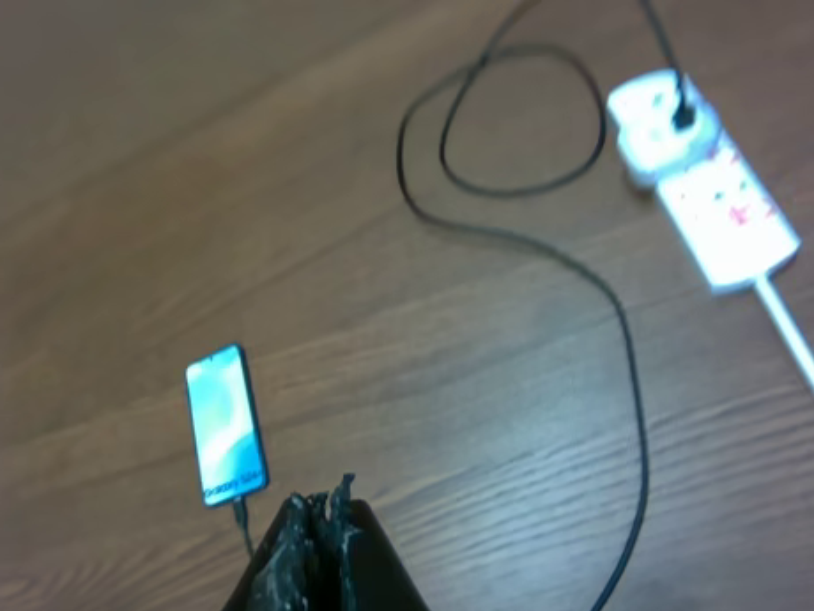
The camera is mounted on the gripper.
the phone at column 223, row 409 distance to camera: 0.61 meters
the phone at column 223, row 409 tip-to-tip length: 0.16 meters
